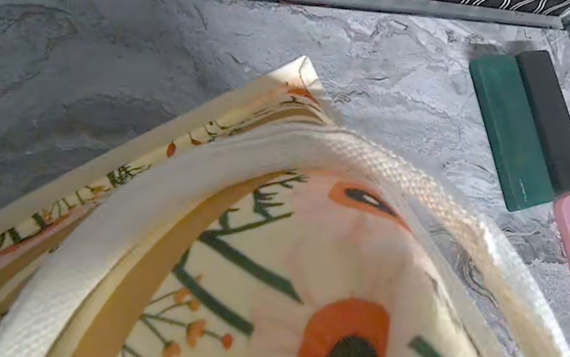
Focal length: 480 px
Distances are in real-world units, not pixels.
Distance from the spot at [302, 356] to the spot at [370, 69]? The distance is about 47.0 cm.
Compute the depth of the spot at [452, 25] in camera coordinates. Roughly 62.1 cm.
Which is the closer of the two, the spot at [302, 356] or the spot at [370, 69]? The spot at [302, 356] is nearer the lens.
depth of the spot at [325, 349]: It's 11.3 cm away.
